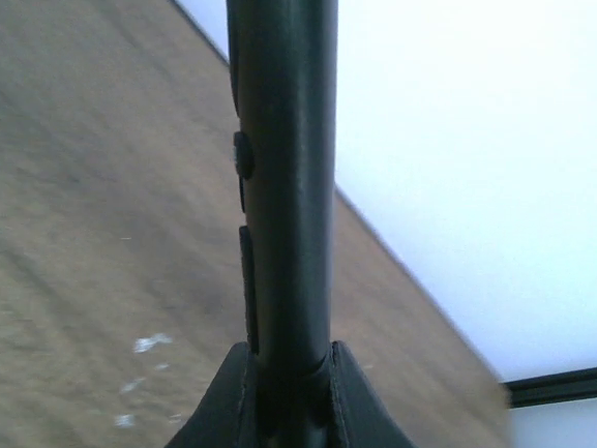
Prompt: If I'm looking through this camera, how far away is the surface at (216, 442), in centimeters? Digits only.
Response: 5.6

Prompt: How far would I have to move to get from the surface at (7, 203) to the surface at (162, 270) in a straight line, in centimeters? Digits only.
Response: 9.9

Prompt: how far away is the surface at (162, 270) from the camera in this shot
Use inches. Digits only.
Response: 11.1

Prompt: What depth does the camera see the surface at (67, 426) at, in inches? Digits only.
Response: 8.1

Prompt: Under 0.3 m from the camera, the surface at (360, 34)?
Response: Nope.

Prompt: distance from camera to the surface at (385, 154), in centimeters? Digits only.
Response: 48.4

